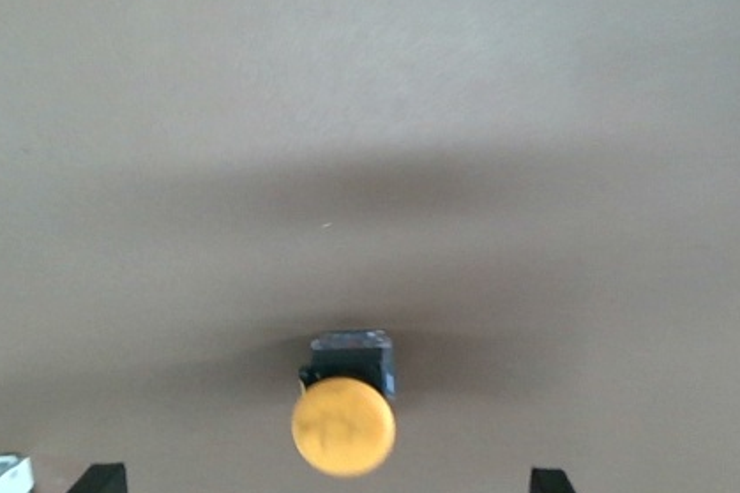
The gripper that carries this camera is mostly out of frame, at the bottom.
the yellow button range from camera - 25.9 cm
